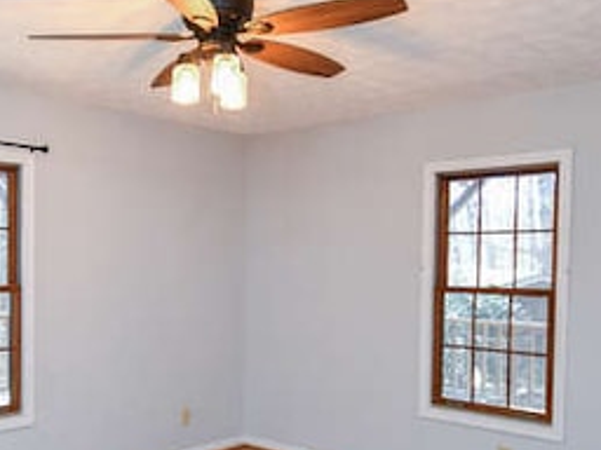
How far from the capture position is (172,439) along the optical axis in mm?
5048

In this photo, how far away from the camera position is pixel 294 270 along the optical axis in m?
5.43

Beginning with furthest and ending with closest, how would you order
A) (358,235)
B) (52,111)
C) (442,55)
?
(358,235), (52,111), (442,55)

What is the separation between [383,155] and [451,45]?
1.56m

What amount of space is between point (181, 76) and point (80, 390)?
2686mm

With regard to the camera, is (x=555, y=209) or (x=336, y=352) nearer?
(x=555, y=209)

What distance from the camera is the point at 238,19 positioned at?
2482 mm

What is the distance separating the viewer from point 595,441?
4.14 m

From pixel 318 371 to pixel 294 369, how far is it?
22 cm

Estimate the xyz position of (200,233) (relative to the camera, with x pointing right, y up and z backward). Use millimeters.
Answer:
(-789, -68, -5336)

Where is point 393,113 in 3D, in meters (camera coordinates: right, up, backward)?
(0.60, 0.75, -4.92)

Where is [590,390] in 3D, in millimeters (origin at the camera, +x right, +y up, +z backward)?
(1600, -943, -4164)

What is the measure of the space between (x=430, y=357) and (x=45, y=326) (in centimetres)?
252

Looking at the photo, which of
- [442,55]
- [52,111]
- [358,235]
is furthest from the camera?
[358,235]

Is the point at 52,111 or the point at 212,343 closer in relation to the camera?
the point at 52,111

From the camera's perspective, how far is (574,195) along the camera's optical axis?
4.26 metres

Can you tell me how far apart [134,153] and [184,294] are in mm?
1131

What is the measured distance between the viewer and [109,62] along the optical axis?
3.58m

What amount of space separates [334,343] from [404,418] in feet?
2.44

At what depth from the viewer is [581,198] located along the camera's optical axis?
4239mm

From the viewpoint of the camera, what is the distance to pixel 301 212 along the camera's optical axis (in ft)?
17.7

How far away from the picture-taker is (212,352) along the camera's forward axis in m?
5.43

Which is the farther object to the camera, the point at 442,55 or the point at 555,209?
the point at 555,209
